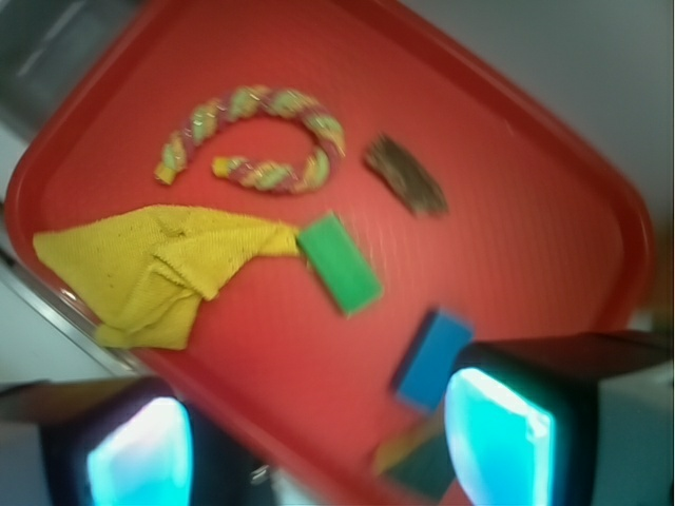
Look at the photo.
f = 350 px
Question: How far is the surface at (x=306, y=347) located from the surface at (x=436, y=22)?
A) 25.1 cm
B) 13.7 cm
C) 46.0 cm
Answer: A) 25.1 cm

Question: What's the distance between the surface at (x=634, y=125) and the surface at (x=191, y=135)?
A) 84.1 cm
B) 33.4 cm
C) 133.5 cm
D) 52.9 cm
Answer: B) 33.4 cm

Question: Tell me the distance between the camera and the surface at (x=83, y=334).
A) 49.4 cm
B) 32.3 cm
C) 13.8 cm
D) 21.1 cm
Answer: D) 21.1 cm

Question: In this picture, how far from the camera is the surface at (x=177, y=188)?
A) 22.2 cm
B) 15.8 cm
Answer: A) 22.2 cm

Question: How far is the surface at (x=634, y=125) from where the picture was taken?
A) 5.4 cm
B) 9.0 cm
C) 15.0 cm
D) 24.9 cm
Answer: D) 24.9 cm

